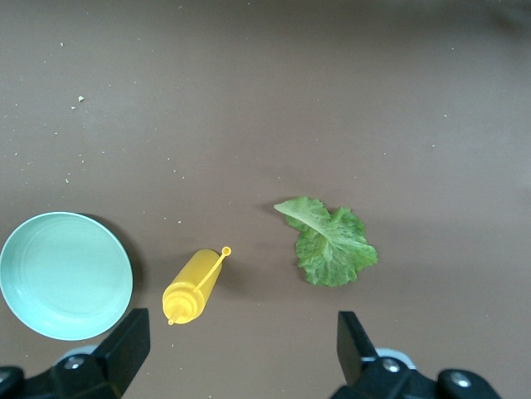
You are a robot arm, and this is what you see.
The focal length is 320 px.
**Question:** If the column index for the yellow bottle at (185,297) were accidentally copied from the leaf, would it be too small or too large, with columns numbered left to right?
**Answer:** Too large.

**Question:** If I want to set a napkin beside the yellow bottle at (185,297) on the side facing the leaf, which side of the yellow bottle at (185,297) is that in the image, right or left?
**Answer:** Right.

